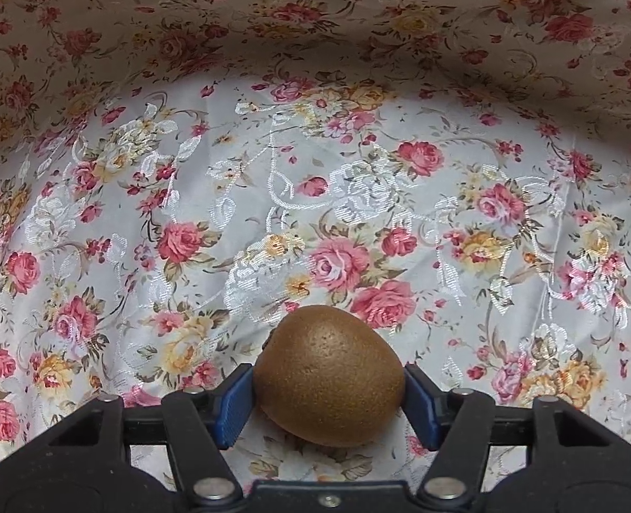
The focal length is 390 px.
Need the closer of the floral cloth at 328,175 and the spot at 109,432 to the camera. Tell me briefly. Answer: The spot at 109,432, I think.
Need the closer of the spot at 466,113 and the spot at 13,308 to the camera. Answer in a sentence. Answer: The nearer one is the spot at 13,308.
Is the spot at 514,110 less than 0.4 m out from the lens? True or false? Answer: True.
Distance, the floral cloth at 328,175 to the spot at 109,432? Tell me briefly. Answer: approx 0.165 m
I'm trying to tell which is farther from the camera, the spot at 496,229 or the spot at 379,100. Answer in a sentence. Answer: The farther one is the spot at 379,100.
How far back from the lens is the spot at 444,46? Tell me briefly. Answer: Close to 0.220 m.
